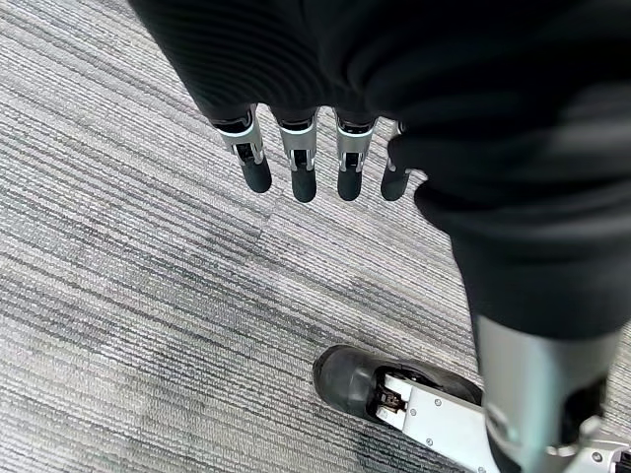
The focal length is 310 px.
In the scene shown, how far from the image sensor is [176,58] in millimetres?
81

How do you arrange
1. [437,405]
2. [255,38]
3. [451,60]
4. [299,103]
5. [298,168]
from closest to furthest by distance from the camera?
[451,60] < [255,38] < [299,103] < [298,168] < [437,405]

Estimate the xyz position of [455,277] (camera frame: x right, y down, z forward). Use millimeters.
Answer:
(196, 34, 457)

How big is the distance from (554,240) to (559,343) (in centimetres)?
2.4

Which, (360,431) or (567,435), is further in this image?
(360,431)

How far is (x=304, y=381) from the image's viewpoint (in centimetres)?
37.5

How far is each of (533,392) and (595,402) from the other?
0.01m

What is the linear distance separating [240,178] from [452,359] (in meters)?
0.38

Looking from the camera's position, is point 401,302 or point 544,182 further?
point 401,302

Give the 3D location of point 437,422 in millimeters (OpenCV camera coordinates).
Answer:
(99, 145, 268)

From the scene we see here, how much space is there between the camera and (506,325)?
67 millimetres

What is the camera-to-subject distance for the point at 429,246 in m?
0.45

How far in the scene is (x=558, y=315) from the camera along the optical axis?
60mm

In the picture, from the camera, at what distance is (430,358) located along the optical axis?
0.42m

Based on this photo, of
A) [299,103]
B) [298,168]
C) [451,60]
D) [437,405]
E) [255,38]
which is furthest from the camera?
[437,405]

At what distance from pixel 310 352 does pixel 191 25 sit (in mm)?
358

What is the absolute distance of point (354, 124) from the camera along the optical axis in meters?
0.14

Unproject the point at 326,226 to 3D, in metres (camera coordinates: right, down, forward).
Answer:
(0.006, -0.039, 0.422)

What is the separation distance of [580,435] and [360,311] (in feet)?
1.10

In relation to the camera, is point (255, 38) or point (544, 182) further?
point (255, 38)

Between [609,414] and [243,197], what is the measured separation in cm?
65.6

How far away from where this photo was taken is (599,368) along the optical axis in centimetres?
6.6

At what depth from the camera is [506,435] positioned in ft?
0.27
